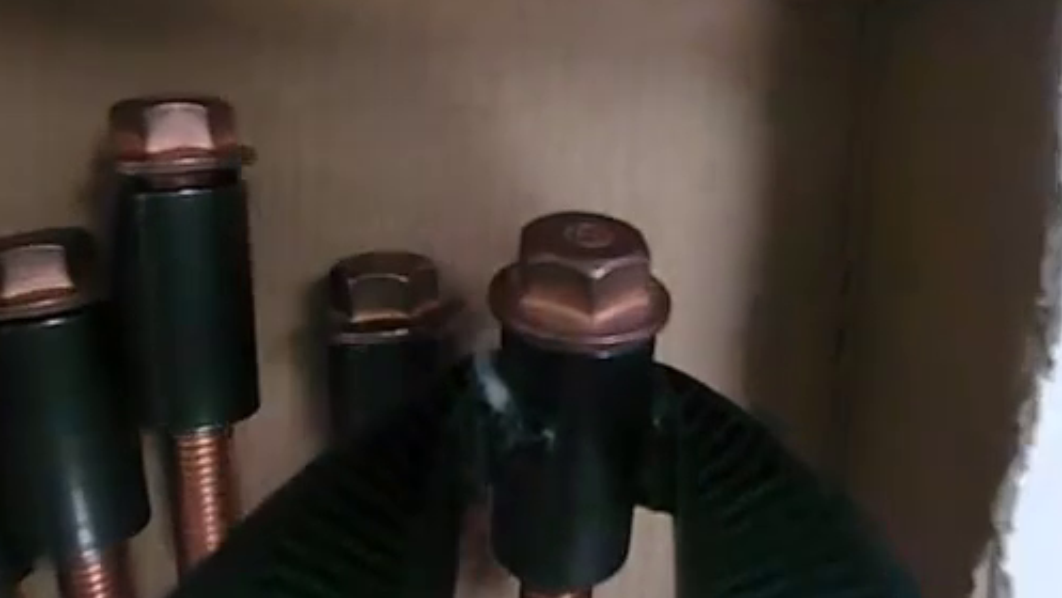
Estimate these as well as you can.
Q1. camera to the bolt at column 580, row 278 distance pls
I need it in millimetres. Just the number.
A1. 112

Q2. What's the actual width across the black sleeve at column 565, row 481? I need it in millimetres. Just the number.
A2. 20

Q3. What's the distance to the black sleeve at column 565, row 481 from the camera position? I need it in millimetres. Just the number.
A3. 120

